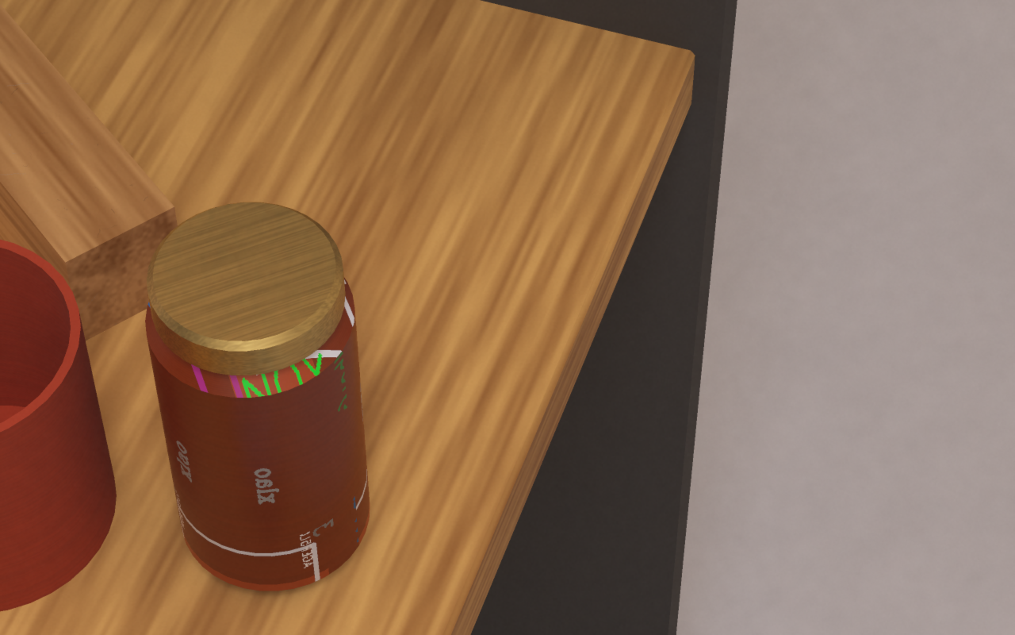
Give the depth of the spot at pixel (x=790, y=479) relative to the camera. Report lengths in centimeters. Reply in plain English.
The camera sees the spot at pixel (x=790, y=479) at a depth of 164.3 centimetres.
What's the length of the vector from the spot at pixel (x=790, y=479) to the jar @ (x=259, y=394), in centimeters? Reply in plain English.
The distance of the spot at pixel (x=790, y=479) from the jar @ (x=259, y=394) is about 98.2 centimetres.
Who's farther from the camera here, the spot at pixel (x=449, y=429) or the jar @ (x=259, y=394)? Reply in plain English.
Of the spot at pixel (x=449, y=429) and the jar @ (x=259, y=394), the one with the larger depth is the spot at pixel (x=449, y=429).
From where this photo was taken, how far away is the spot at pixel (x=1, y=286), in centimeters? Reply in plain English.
Seen from the camera, the spot at pixel (x=1, y=286) lies at a depth of 77.6 centimetres.
